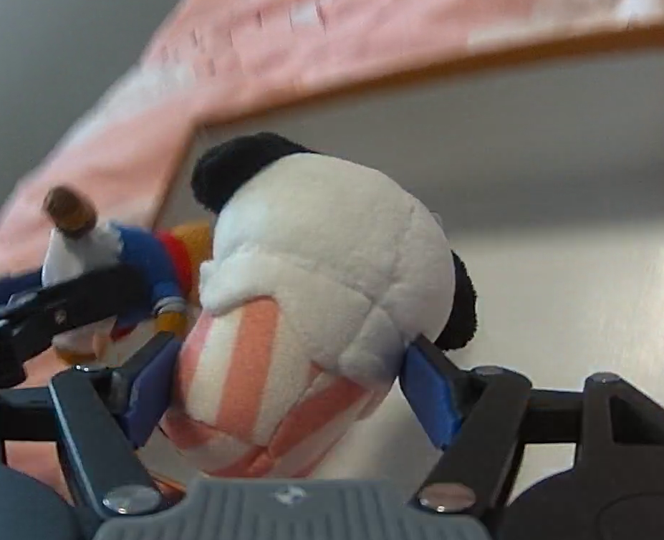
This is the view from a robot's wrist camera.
### Estimate the distance from the camera to the spot at pixel (237, 99).
a. 68.4cm
b. 138.6cm
c. 97.4cm
d. 48.1cm
d. 48.1cm

### Estimate the distance from the camera to the spot at pixel (424, 396).
a. 10.7cm
b. 4.9cm
c. 7.2cm
a. 10.7cm

### Estimate the distance from the camera to the spot at pixel (81, 419).
a. 1.8cm
b. 7.4cm
c. 4.6cm
d. 2.8cm
b. 7.4cm

### Estimate the distance from the camera to the spot at pixel (25, 112).
a. 229.4cm
b. 397.6cm
c. 132.4cm
c. 132.4cm

### Estimate the distance from the camera to the spot at pixel (311, 37).
a. 31.1cm
b. 52.4cm
b. 52.4cm

### Estimate the distance from the camera to the spot at pixel (34, 163).
a. 137.8cm
b. 66.6cm
a. 137.8cm

### distance from camera to the spot at pixel (77, 4)?
a. 272.8cm
b. 136.7cm
b. 136.7cm

### How far are the spot at pixel (77, 4) and the spot at pixel (81, 419) from each other?
a. 353.6cm
b. 733.8cm
c. 1522.6cm
d. 170.4cm
d. 170.4cm

